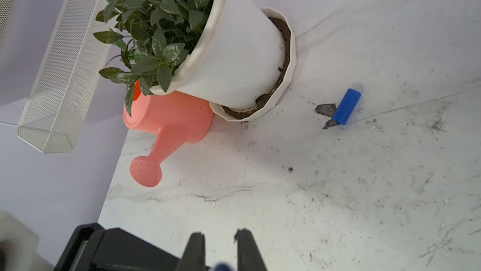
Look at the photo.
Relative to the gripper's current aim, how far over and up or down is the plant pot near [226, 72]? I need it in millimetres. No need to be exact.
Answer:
right by 6mm, up by 7mm
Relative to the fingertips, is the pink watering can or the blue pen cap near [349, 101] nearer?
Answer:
the blue pen cap
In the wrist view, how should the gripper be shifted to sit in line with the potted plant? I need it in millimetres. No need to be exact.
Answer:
left by 24mm, up by 44mm
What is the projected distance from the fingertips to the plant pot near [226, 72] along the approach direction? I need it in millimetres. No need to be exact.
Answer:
approximately 186mm
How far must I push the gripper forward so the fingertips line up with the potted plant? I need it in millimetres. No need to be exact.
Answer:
approximately 172mm
